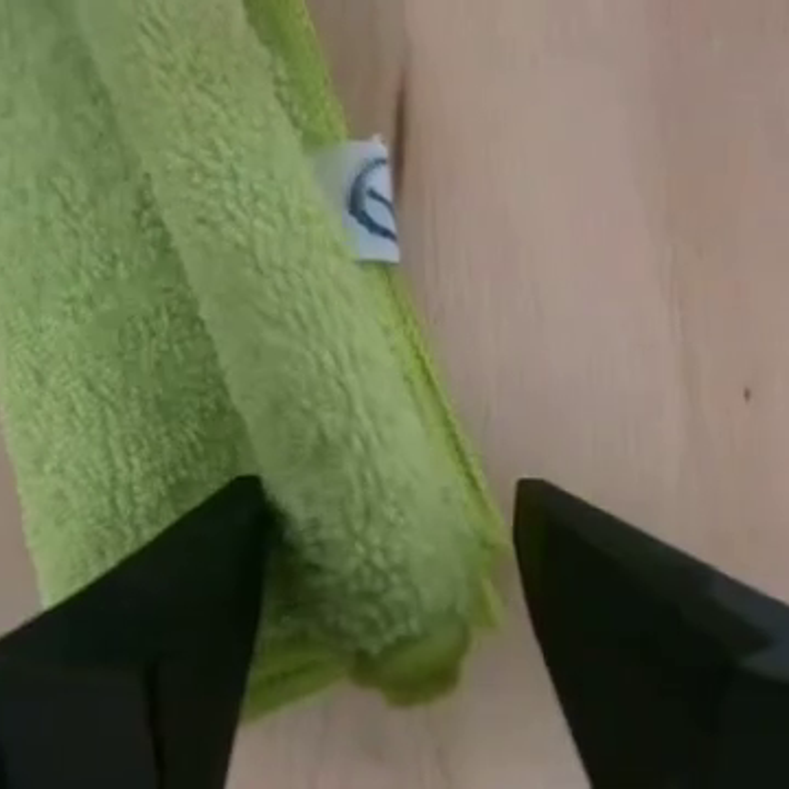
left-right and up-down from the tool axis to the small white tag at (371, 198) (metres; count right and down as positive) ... [-0.005, -0.045]
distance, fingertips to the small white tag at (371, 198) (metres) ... 0.051
